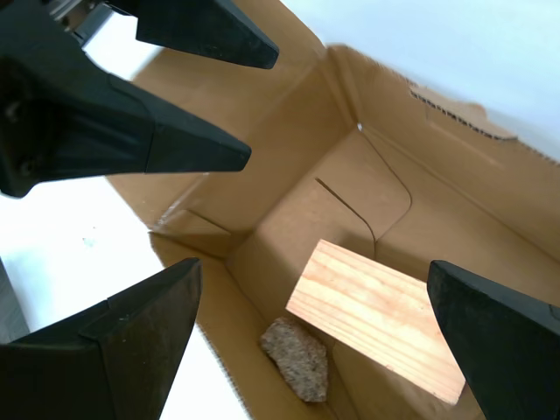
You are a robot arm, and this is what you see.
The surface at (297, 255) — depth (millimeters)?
310 mm
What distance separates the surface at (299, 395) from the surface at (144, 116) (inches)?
8.5 in
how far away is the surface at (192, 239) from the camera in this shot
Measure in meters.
0.288 m
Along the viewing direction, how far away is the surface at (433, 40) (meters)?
0.350 m
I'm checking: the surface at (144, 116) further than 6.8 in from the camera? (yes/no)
no
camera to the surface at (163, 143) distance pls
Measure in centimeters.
11.0 cm
